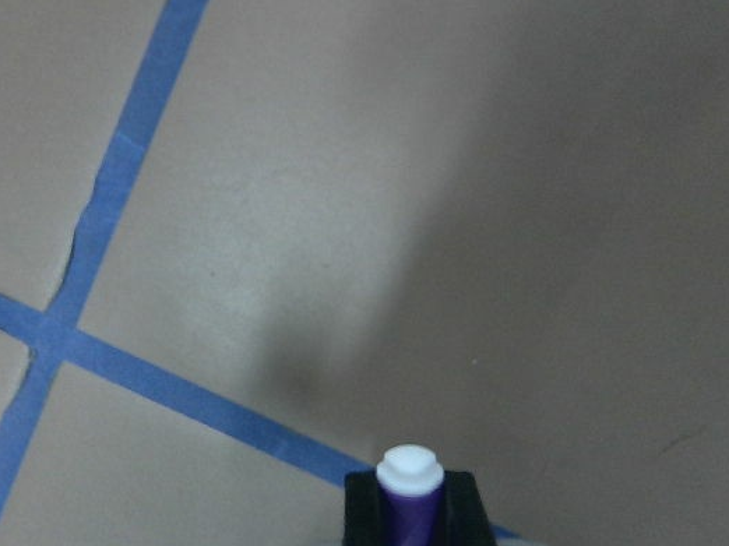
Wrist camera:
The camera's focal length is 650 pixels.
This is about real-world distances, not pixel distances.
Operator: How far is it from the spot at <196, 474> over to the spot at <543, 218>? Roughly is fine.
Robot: 13 centimeters
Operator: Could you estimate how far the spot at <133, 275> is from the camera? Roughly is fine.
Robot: 18 centimeters
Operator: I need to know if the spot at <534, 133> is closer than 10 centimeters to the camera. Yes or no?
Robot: No
